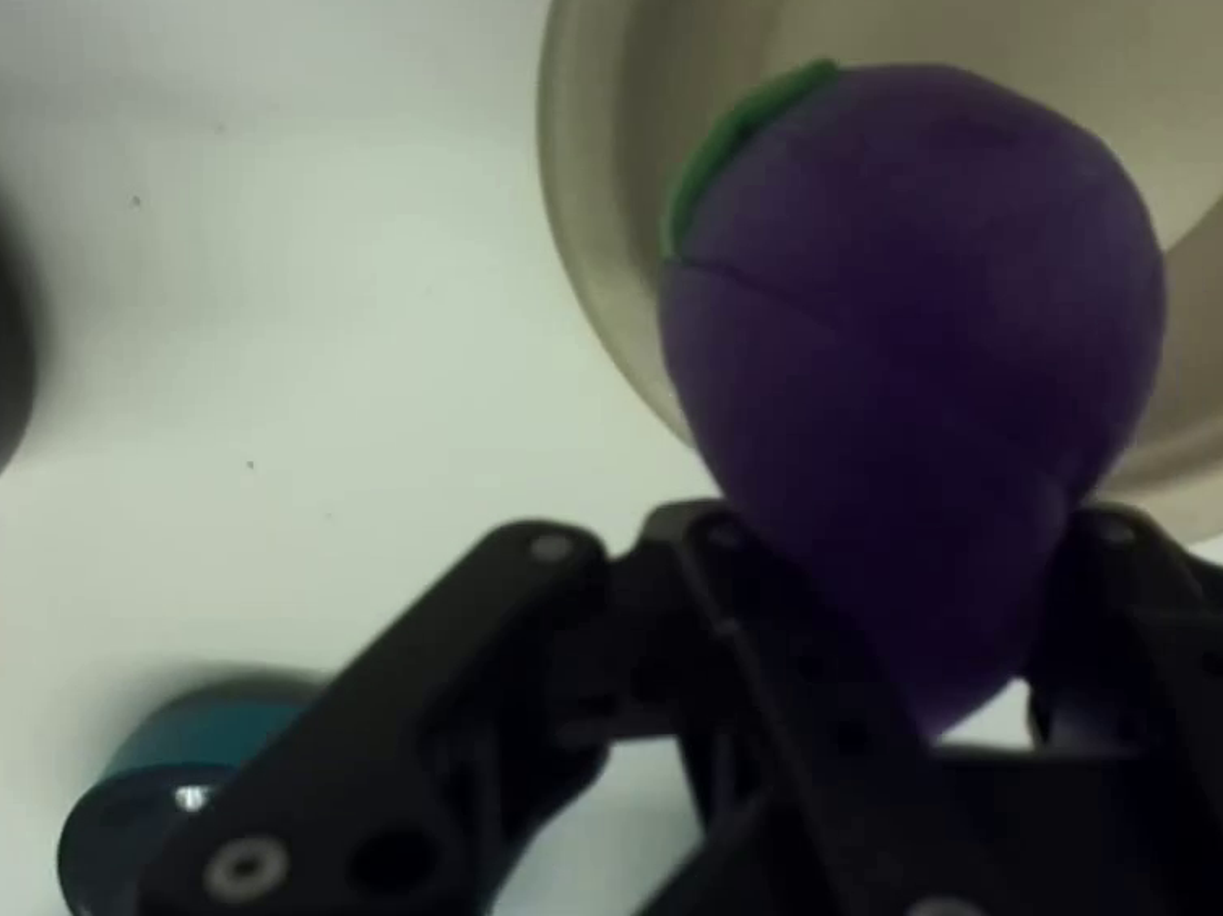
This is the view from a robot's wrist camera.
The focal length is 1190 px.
Q1. Sliding the purple plushie straight sideways out of the frame, which way is the longer trip, right or left?
A1. left

Q2. Measured horizontally, which side edge of the photo is a shorter distance from the purple plushie: right or left?
A2. right

